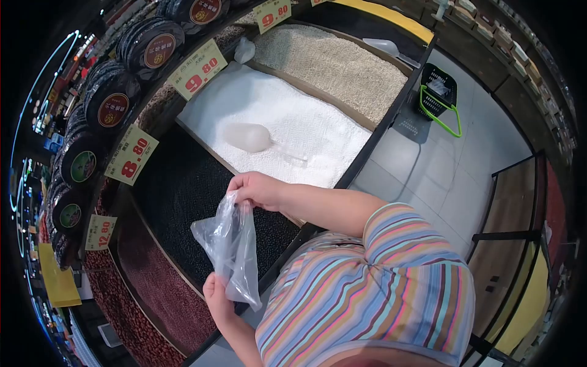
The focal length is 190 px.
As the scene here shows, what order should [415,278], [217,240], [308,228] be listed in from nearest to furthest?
1. [415,278]
2. [217,240]
3. [308,228]

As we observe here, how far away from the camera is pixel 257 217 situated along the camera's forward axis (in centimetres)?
56.8

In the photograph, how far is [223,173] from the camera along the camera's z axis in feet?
1.914

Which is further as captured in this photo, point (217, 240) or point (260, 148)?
point (260, 148)

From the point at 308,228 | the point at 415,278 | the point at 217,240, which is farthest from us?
the point at 308,228

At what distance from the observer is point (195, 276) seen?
53.8 cm

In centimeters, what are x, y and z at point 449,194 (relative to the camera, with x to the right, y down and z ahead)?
(129.1, 4.3, 120.3)

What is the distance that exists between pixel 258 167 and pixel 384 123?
456 mm

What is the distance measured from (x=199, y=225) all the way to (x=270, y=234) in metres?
0.276

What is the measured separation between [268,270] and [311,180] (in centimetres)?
30.9

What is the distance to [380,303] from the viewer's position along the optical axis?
0.511 feet

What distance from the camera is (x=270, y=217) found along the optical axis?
57.2 centimetres

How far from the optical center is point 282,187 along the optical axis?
0.328m

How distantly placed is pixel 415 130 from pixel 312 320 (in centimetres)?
173.7

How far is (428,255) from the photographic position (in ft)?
0.541

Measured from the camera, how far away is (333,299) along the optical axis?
20.9 cm

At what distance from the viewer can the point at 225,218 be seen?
320 mm

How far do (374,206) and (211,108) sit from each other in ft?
2.182

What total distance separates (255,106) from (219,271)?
1.792 ft

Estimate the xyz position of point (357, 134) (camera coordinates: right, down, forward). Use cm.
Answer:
(20.4, -18.6, 59.6)

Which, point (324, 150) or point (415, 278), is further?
point (324, 150)

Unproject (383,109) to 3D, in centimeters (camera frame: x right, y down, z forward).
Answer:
(31.5, -29.4, 58.6)
